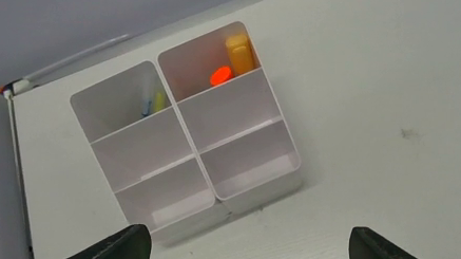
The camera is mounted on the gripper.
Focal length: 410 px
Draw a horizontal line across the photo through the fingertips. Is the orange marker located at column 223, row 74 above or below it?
The orange marker located at column 223, row 74 appears above the fingertips in the photo.
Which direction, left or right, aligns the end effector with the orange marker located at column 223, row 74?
Aligning the TCP with the orange marker located at column 223, row 74 requires a shift to the left.
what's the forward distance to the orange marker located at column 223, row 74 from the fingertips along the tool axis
For the fingertips to be even with the orange marker located at column 223, row 74, the arm must advance 283 mm.
